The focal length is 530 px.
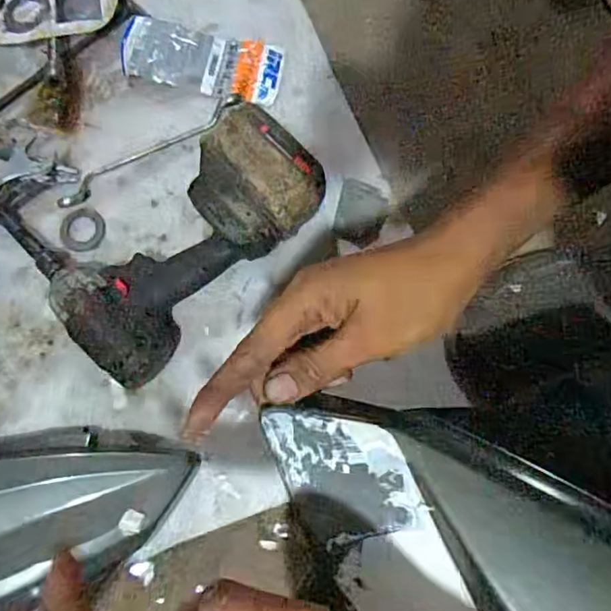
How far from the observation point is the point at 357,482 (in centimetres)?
28.3

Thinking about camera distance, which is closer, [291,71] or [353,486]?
[353,486]

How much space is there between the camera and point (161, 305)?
1.555ft

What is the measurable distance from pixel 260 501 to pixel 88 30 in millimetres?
515

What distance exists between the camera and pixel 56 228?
1.709 feet

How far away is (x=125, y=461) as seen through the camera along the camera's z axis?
17.74 inches

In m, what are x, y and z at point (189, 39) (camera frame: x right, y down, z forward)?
(-0.130, -0.299, 0.569)

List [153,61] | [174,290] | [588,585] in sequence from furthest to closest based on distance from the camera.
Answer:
[153,61]
[174,290]
[588,585]

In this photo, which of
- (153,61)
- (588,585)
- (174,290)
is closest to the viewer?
(588,585)

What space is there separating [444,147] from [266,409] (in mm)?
363

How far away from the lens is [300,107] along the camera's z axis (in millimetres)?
556

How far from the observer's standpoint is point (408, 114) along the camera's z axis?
0.543 meters

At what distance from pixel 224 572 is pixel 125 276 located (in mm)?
269

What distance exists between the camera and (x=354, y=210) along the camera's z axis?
523 mm

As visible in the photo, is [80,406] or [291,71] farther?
[291,71]

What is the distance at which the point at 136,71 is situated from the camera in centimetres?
55.8

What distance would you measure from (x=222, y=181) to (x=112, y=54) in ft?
0.765

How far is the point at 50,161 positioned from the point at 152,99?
0.415ft

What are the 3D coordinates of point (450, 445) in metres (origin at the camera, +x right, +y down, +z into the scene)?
(0.077, 0.074, 0.290)

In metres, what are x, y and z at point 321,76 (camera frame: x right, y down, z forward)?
(0.017, -0.250, 0.559)

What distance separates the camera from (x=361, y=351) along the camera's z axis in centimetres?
28.0

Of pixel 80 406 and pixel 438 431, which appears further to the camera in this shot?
pixel 80 406

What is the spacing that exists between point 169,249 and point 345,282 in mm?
293
